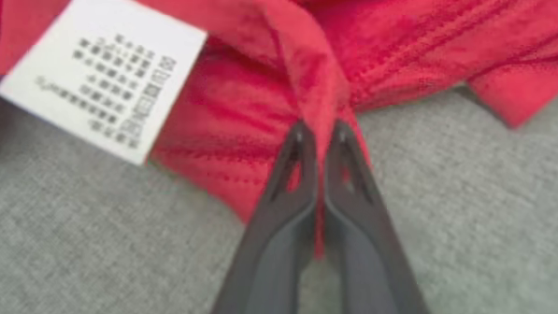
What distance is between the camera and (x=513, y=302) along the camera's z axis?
0.319 feet

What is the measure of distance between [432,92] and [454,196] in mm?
30

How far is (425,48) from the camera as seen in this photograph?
0.362ft

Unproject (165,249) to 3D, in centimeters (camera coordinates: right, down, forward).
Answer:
(-2.7, 2.2, 11.5)

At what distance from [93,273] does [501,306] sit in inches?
3.67

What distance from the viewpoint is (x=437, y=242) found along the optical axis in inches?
4.15

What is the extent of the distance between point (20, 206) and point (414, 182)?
10.2 centimetres

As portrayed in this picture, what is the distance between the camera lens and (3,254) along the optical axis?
121mm

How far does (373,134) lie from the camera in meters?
0.119

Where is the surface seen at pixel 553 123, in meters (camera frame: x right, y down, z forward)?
(0.074, -0.009, 0.116)

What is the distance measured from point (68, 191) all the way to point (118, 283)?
30mm

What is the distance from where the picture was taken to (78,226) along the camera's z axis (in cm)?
12.1

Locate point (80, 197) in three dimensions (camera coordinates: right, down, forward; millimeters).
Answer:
(-51, 10, 124)

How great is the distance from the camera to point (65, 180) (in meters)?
0.127

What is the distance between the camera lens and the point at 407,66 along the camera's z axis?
0.114m

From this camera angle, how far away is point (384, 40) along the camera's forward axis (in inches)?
4.39
